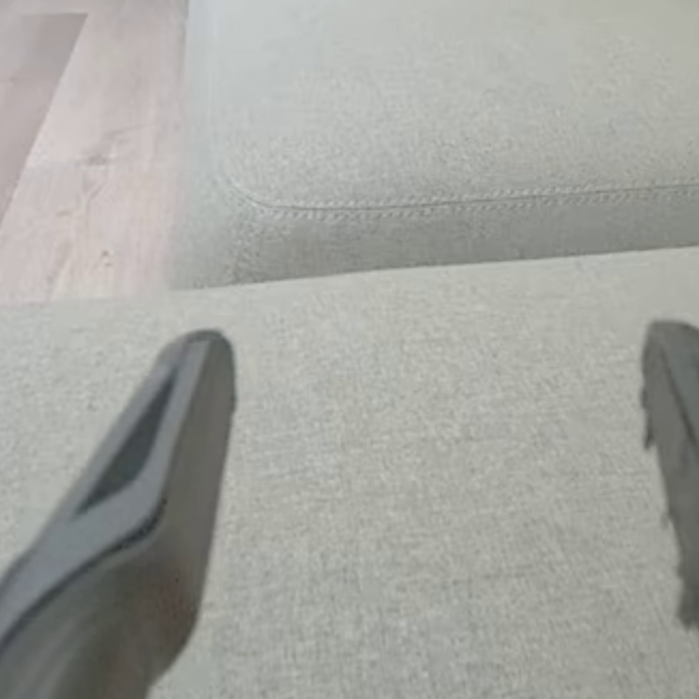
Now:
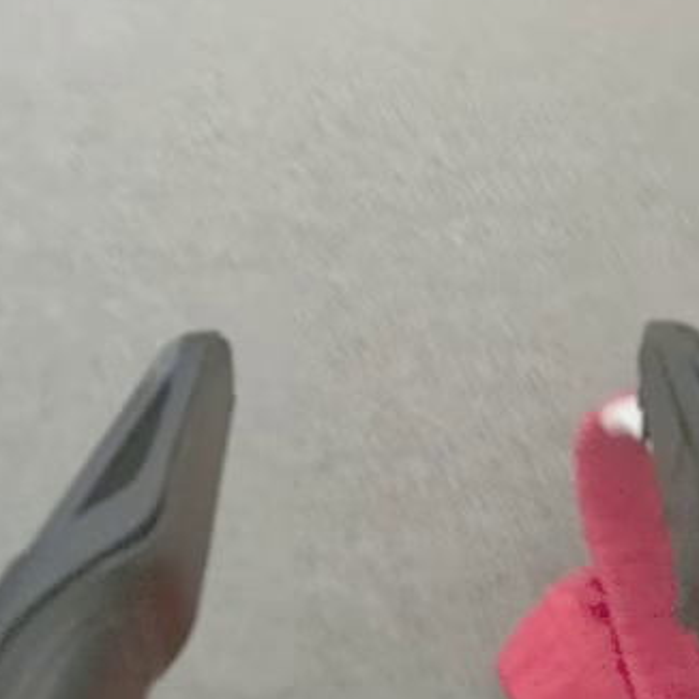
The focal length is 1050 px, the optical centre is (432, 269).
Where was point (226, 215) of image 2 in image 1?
[490, 520]
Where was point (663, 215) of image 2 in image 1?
out of view
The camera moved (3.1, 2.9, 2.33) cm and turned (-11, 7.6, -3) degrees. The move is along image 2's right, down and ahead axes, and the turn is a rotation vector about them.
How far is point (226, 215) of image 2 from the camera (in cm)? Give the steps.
Same point in image 1: (490, 520)
Lens distortion: small
Without the rotation = (490, 520) rotated by (11, -7.6, 3) degrees = (343, 313)
Shift in x = 343 - 226 = 117 px
Pixels from centre = 343 - 432 = -89 px
Depth = (focal length × move right - pixels from centre × move ahead) / shift = (1050 × 3.1 - (-89) × 2.33) / 117 = (3255 - (-207.37)) / 117 = 3462.37 / 117 = 29.6 cm
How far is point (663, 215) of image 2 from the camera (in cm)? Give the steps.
Same point in image 1: out of view, so can't triangulate
Depth by eye ≈ 31.9 cm
